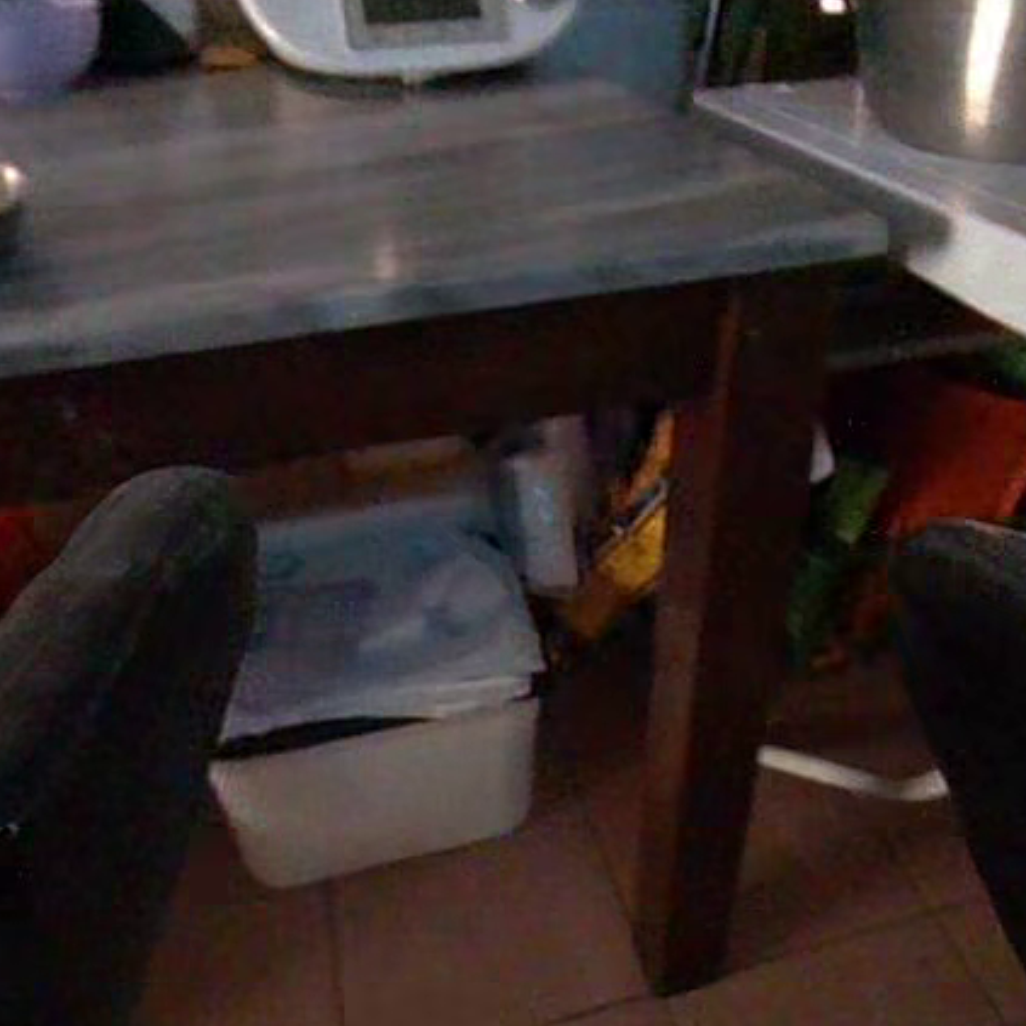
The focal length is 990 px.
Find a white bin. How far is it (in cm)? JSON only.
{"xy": [340, 806], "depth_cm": 91.5}
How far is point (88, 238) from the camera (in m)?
0.477
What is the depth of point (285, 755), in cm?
85.5
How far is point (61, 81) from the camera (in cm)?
78.4
